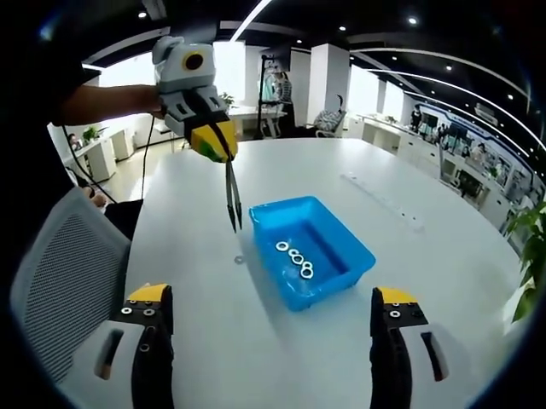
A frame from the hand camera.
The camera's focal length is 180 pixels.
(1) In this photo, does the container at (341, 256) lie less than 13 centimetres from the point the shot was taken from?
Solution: No.
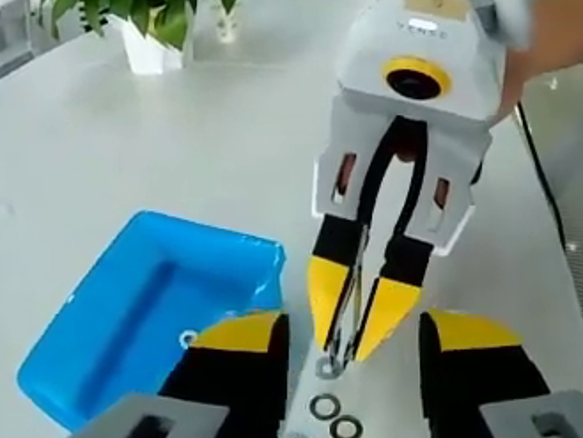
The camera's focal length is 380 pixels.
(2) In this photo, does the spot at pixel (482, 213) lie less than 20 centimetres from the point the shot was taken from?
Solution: No.
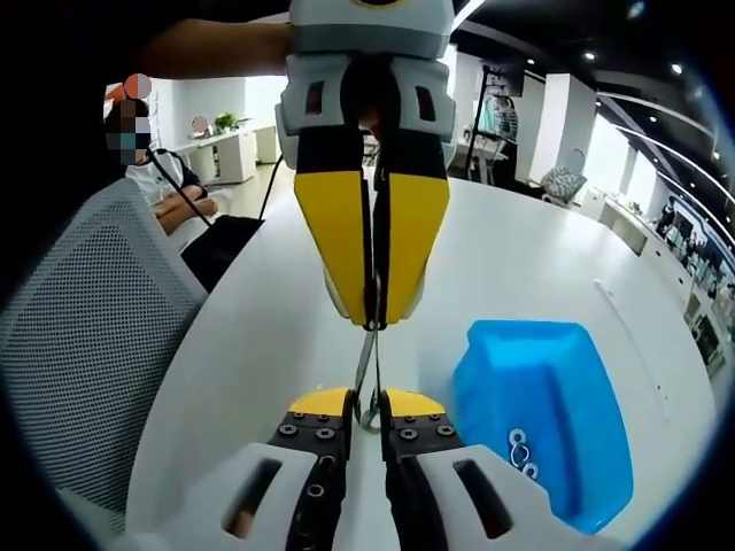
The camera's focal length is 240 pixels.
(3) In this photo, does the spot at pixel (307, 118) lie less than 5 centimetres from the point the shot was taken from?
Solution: No.
